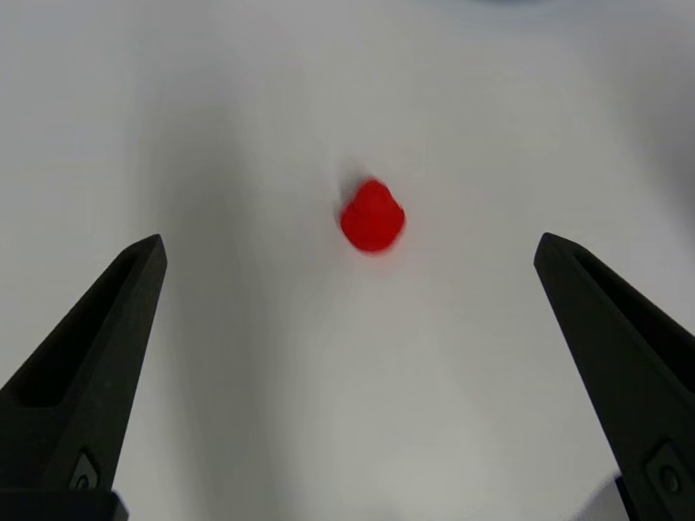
Does the width of the duck near column 372, row 217 exceed 2.3 cm? Yes or no?
Answer: Yes.
I want to know how far the duck near column 372, row 217 is from the camera.
Answer: 33.9 cm.
